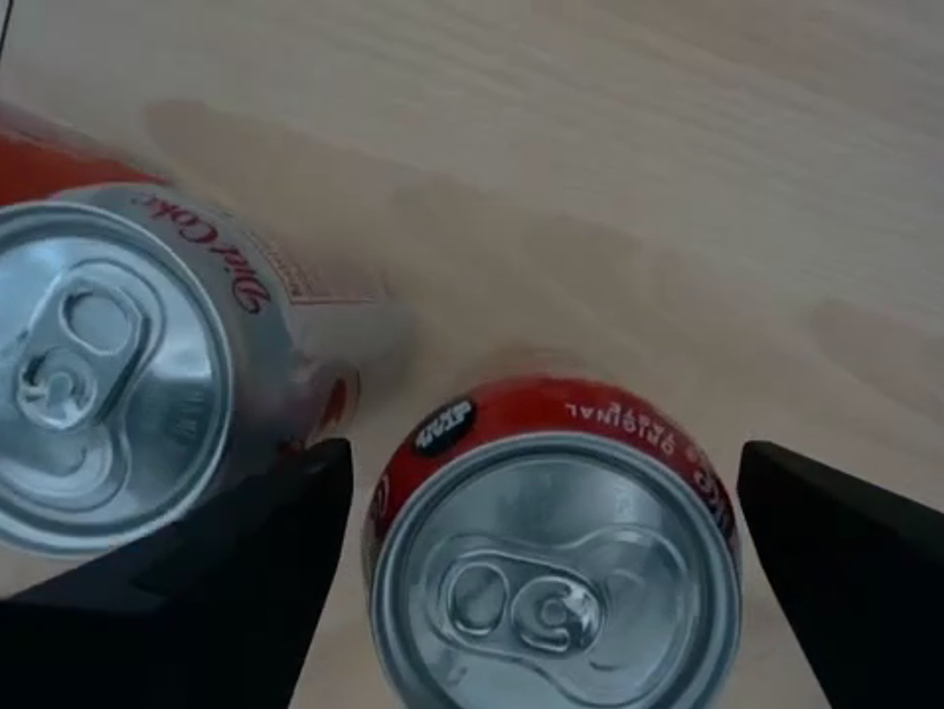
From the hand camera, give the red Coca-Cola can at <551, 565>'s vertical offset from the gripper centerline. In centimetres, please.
down by 0.4 centimetres
